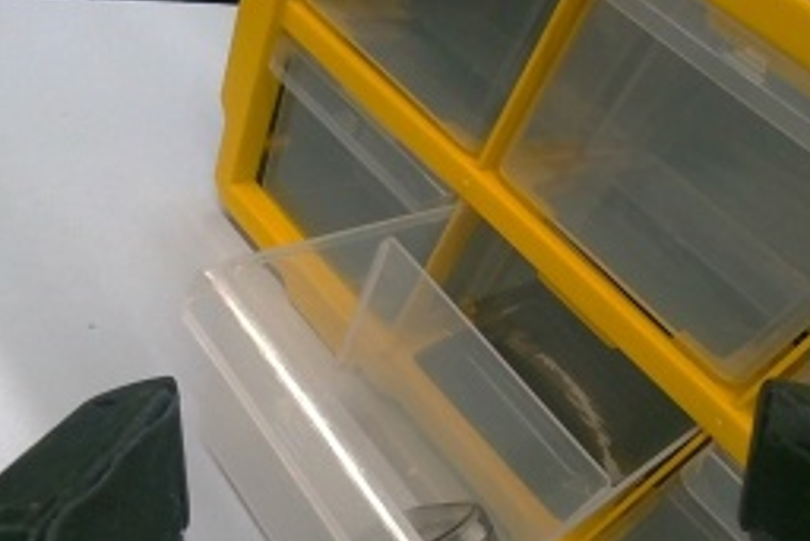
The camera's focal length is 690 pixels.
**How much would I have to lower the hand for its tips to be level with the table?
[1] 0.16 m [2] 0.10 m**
[1] 0.16 m

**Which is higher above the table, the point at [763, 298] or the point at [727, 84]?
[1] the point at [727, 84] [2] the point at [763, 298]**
[1] the point at [727, 84]

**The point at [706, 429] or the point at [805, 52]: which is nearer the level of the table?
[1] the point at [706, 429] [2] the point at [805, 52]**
[1] the point at [706, 429]

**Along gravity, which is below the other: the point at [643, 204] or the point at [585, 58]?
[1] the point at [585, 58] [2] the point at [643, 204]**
[2] the point at [643, 204]

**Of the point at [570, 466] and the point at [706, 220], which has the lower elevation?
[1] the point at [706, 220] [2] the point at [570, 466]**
[2] the point at [570, 466]

